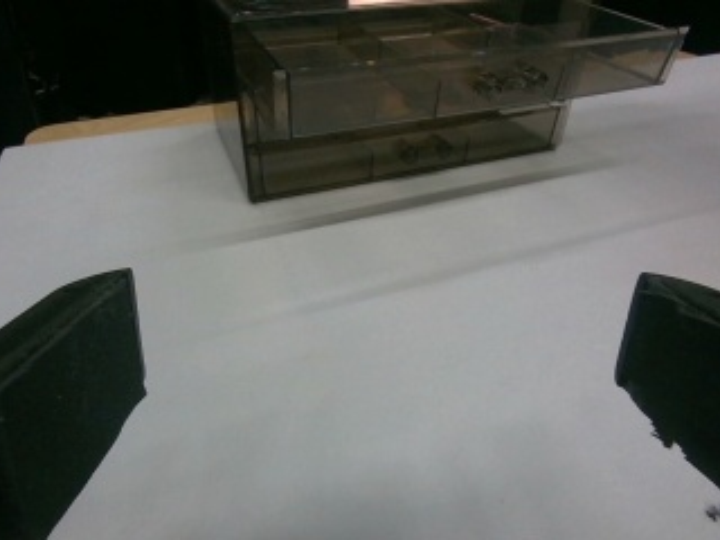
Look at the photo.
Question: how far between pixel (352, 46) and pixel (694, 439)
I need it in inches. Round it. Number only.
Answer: 12

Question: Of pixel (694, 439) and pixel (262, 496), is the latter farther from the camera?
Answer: Yes

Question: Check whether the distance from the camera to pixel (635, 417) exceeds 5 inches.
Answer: Yes

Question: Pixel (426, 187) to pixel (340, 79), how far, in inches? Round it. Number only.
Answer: 5

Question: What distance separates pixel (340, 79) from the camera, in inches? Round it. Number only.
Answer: 8

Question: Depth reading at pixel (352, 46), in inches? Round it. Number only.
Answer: 12

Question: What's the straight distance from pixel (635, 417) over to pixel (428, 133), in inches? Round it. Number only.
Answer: 8

